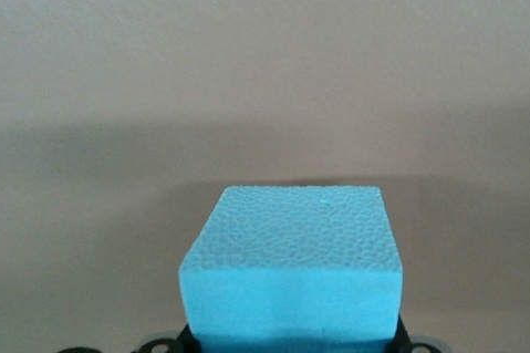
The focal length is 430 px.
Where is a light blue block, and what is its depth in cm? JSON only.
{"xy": [292, 269], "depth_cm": 11.0}
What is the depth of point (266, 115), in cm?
20.2
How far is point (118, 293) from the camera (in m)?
0.233
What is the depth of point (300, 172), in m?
0.210
